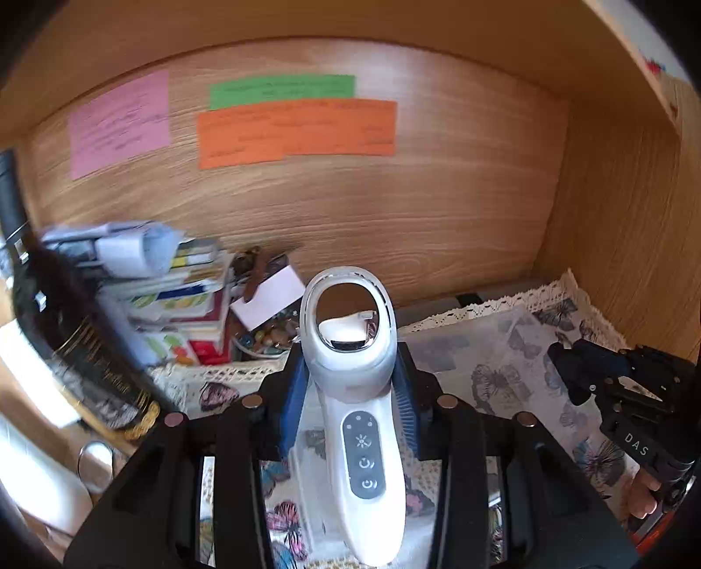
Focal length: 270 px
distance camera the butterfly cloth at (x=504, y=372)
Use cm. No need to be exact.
Looking through the camera, the butterfly cloth at (x=504, y=372) is about 27cm away.

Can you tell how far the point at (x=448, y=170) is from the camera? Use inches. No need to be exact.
The range from the camera to the point at (x=448, y=170) is 12in.

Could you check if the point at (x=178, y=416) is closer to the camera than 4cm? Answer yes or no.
no

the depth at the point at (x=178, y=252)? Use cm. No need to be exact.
The range from the camera to the point at (x=178, y=252) is 23cm.

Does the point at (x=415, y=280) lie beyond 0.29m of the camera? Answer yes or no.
yes

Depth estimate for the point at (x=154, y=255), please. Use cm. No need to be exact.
The camera sees the point at (x=154, y=255) at a depth of 20cm.

